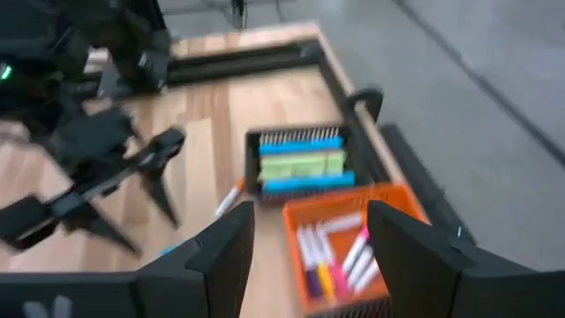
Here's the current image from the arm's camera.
Point [502, 87] is at a depth of 1.8 m.
Of point [418, 261] and point [518, 73], the more distant from the viewpoint is point [518, 73].
In the real scene, point [516, 97] and point [523, 233] are separated by 0.9 m, point to point.
The picture puts point [523, 233] at a depth of 1.2 m.
Depth comparison of point [516, 97] and point [71, 253]: the farther is point [516, 97].
